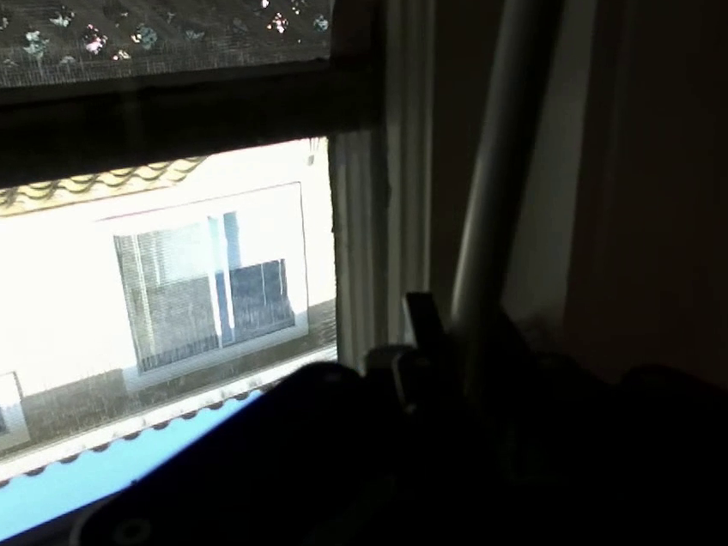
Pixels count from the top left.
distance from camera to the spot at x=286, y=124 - 0.255 m
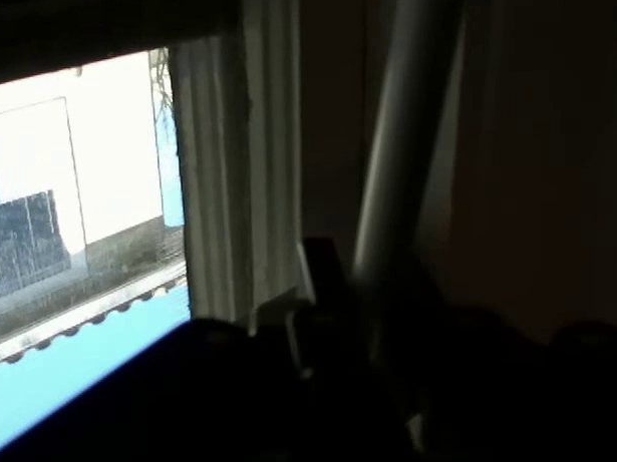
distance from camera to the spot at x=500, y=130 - 0.300 m
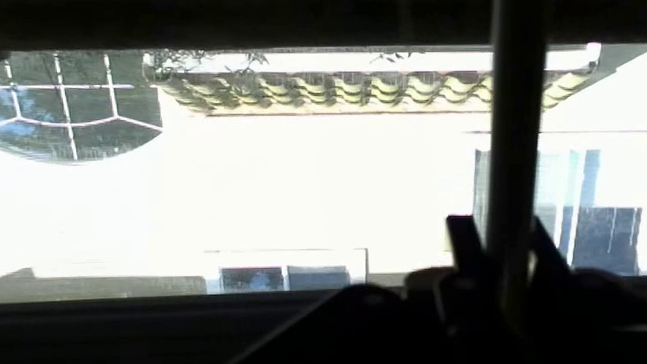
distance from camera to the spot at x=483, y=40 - 0.280 m
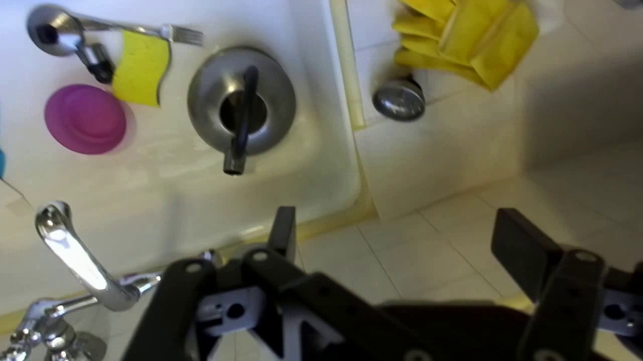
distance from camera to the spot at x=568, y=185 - 0.646 m
